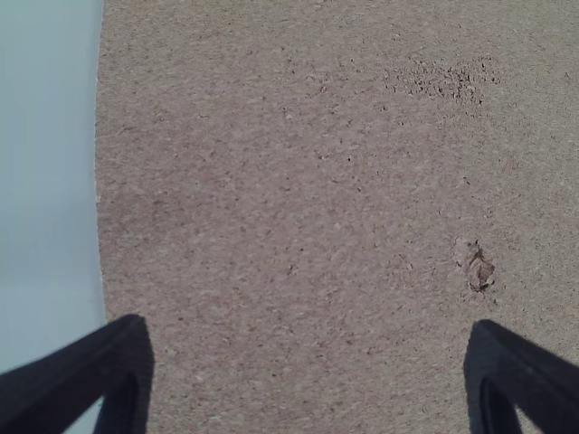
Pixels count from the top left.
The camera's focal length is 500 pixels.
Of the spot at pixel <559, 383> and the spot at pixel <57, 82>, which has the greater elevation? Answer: The spot at pixel <559, 383>
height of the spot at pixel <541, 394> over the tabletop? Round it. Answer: About 3 inches
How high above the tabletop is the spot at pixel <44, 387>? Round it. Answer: About 3 inches
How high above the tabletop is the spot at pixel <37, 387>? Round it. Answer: About 3 inches
